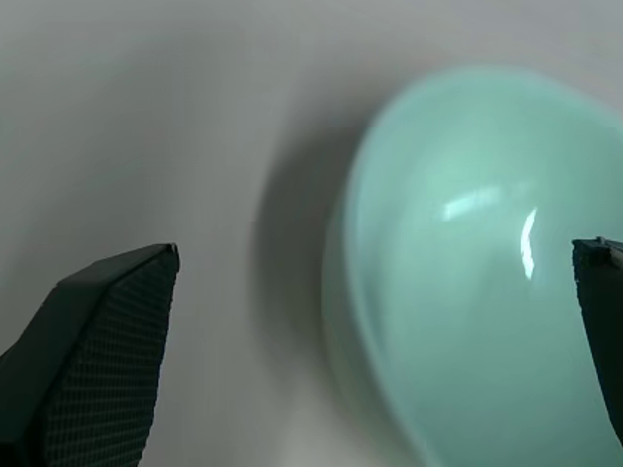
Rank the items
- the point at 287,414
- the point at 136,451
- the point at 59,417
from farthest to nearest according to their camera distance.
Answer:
the point at 287,414
the point at 136,451
the point at 59,417

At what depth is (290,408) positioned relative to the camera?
0.169 m

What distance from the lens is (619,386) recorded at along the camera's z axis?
0.279 ft

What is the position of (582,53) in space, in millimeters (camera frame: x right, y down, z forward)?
(158, -105, 329)

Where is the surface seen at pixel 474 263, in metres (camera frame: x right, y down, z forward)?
(0.059, 0.011, 0.210)

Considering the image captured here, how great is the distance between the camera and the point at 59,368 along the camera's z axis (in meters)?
0.064

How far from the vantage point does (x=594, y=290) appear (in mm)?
93

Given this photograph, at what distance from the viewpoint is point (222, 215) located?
187 mm

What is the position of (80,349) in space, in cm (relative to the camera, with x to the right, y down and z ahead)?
(-2.6, 1.3, 6.7)

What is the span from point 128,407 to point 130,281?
0.056 ft

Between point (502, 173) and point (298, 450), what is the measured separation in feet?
0.384

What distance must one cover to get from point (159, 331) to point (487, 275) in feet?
0.473

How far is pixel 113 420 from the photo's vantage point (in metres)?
0.076

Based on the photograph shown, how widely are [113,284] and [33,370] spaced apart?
0.052 feet

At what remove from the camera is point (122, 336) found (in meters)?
0.078

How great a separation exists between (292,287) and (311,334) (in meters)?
0.016

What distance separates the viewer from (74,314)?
7.1 cm

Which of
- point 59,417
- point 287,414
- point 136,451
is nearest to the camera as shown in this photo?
point 59,417

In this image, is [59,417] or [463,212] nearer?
[59,417]

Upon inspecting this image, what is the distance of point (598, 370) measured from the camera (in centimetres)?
9.2

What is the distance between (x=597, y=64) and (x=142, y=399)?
0.333m

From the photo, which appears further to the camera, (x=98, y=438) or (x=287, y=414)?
(x=287, y=414)
